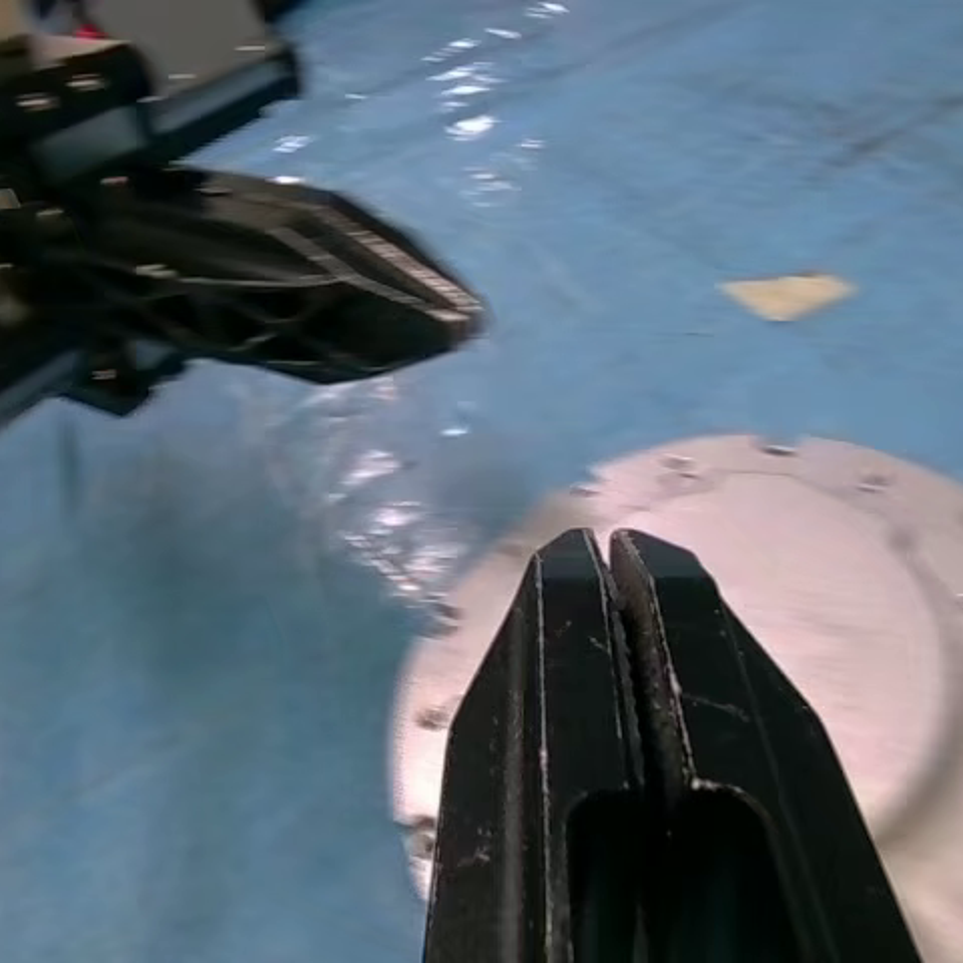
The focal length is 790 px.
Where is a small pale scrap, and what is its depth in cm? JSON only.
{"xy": [795, 295], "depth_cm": 21.8}
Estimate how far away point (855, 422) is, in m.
0.180
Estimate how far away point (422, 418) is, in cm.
22.7
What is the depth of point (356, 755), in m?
0.154
